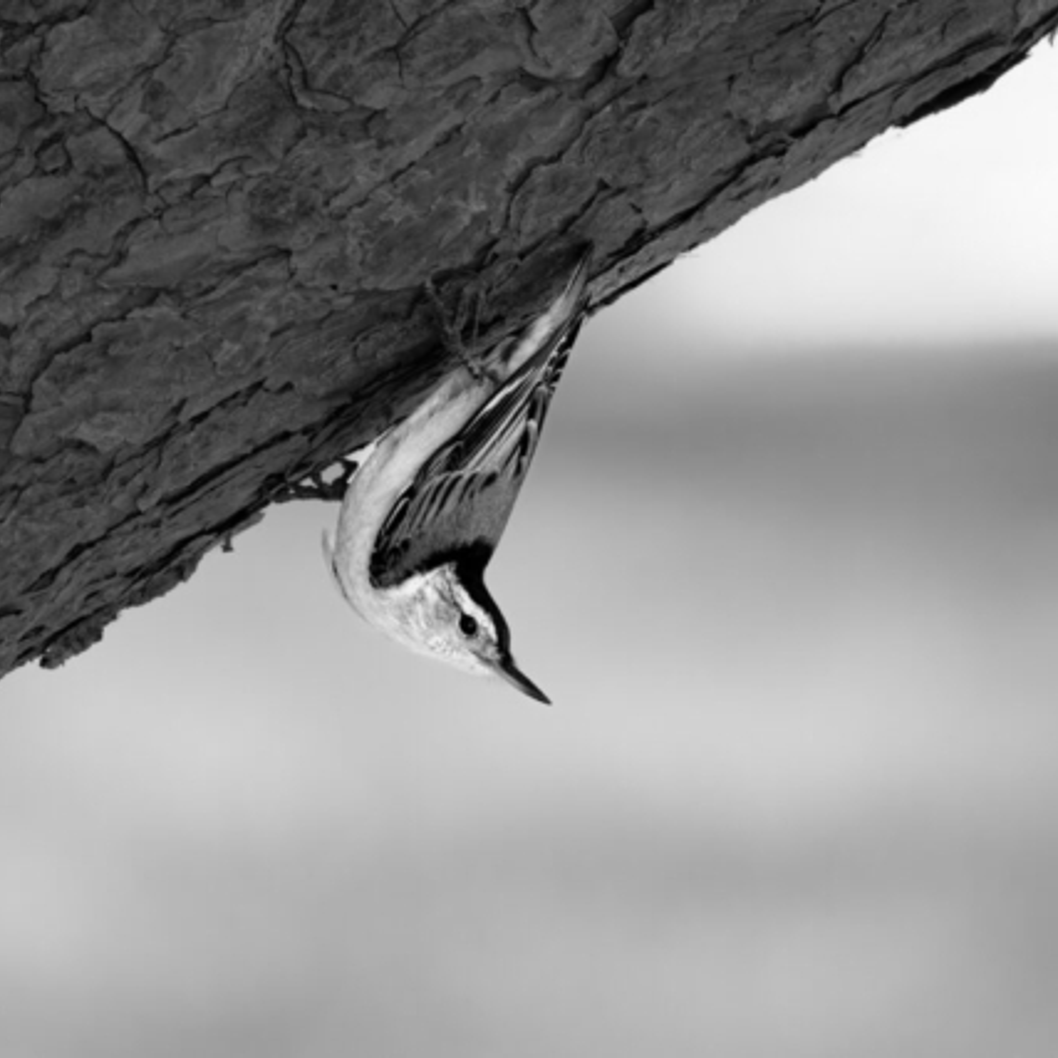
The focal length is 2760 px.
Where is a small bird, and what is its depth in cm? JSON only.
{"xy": [452, 496], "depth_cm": 73.0}
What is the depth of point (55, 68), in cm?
58.9
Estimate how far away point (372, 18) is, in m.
0.599
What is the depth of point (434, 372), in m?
0.660
